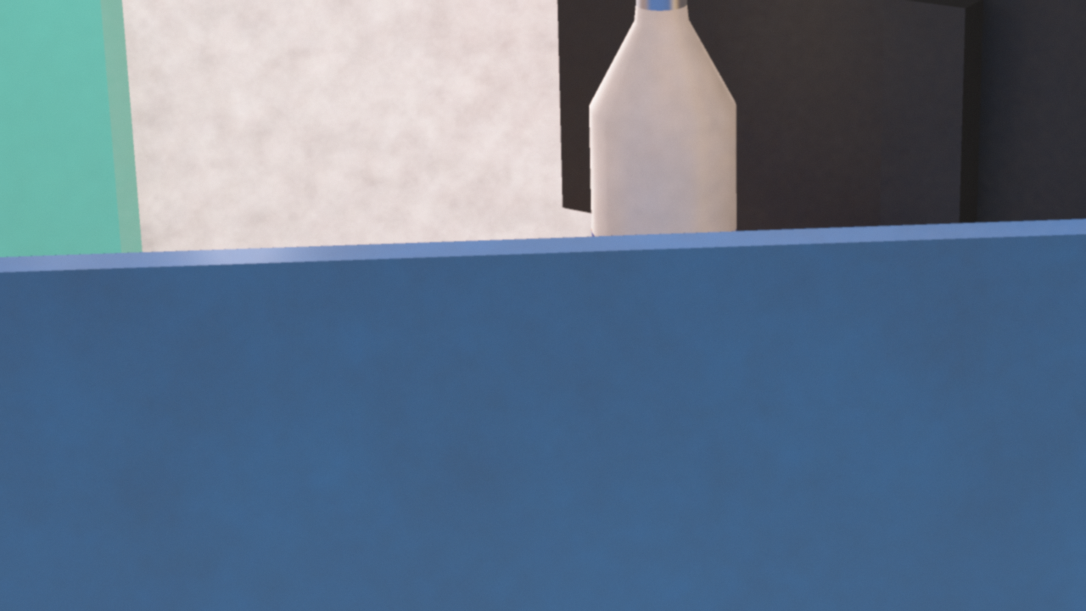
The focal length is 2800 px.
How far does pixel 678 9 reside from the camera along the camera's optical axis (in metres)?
1.651

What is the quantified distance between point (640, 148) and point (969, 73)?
0.220m

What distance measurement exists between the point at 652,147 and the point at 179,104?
2.719 meters

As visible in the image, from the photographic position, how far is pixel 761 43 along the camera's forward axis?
1.816 m

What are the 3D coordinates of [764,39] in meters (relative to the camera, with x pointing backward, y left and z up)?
(-1.814, -0.144, 0.172)

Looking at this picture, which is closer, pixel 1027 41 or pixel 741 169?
pixel 1027 41

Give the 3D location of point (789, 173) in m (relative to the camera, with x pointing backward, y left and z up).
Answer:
(-1.835, -0.161, 0.086)

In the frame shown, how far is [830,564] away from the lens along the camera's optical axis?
4.180ft

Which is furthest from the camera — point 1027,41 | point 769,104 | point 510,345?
point 769,104

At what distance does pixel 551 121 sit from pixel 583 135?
8.114 feet

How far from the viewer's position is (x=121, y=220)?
3.693 metres

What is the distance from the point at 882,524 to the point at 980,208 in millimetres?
533

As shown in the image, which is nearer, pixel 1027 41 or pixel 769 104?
pixel 1027 41

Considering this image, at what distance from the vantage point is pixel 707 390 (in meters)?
1.242

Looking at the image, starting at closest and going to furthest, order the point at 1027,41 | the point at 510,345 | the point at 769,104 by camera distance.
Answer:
the point at 510,345
the point at 1027,41
the point at 769,104

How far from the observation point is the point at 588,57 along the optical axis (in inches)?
74.73

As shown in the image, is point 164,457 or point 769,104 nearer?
point 164,457

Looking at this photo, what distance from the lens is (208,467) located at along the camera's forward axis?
4.091 feet

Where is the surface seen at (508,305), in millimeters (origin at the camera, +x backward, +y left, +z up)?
(-1225, 15, 0)

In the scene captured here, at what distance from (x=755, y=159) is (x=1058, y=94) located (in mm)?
225

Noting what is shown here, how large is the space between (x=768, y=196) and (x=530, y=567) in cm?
63.0

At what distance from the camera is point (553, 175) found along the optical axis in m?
4.419

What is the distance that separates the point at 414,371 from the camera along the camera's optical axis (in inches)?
48.59
